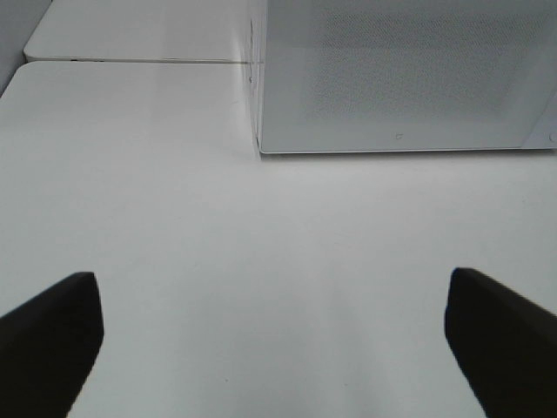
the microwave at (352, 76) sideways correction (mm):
right: 86
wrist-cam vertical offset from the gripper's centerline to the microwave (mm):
up: 23
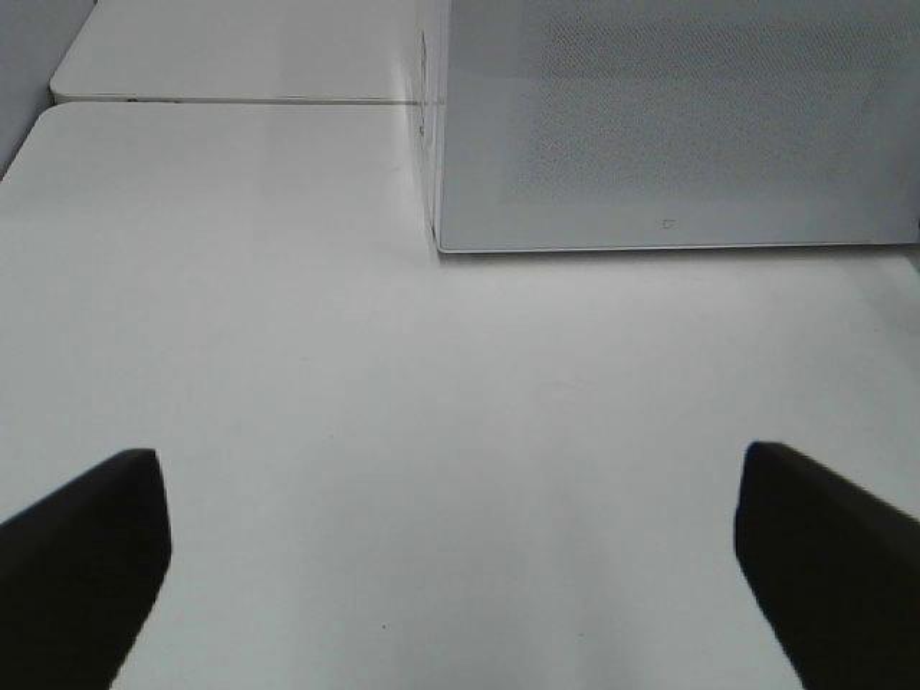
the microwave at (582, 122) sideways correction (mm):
right: 86
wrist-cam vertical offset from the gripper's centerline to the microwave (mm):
up: 25
